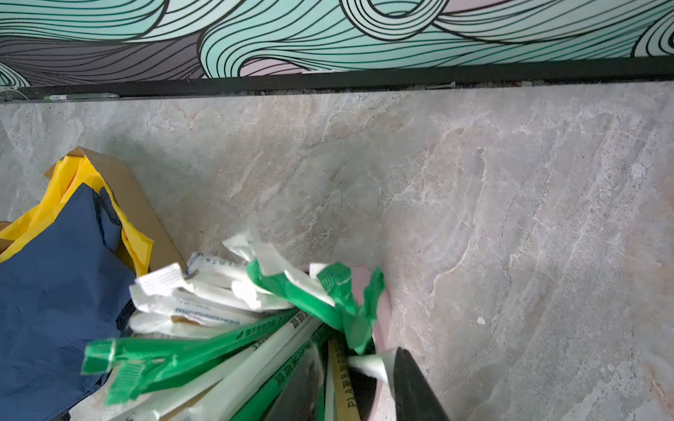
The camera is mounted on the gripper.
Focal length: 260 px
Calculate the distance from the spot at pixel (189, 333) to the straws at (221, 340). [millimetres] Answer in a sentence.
The distance of the spot at pixel (189, 333) from the straws at (221, 340) is about 15 millimetres.
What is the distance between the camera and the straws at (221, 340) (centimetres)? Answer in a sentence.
Measured from the camera, the straws at (221, 340) is 13.3 centimetres away.
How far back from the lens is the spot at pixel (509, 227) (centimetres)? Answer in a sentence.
The depth of the spot at pixel (509, 227) is 27.4 centimetres.
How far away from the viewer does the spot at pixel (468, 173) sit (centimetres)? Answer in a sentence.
The spot at pixel (468, 173) appears at a camera distance of 29.3 centimetres.
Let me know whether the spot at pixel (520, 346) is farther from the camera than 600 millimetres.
no
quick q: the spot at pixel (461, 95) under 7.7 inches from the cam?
no
